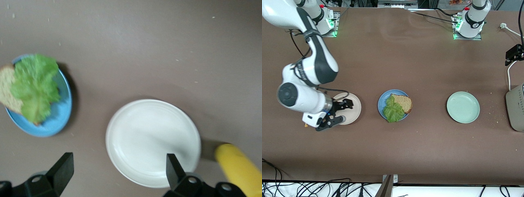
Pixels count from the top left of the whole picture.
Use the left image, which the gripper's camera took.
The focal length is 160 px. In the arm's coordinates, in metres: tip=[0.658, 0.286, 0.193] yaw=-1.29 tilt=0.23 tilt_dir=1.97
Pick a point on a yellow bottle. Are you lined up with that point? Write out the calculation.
Yellow bottle: at (239, 168)
Spot straight below the gripper: (144, 115)
Offset right in the picture: about 0.163 m
Offset up in the picture: about -0.066 m
Picture right, in the arm's axes = (cos(yaw), sin(yaw)) = (cos(-1.29), sin(-1.29)) = (0.277, -0.961)
Picture up, in the arm's axes = (-sin(yaw), cos(yaw)) = (0.961, 0.277)
Move = offset right * picture right + offset up * picture up = 0.163 * (0.277, -0.961) + (-0.066) * (0.961, 0.277) = (-0.018, -0.175) m
Target = tip + move = (0.658, 0.286) + (-0.018, -0.175) = (0.640, 0.111) m
Distance to move = sqrt((-0.018)^2 + (-0.175)^2) = 0.176 m
Lined up (within 0.02 m)? 0.176 >= 0.02, so no
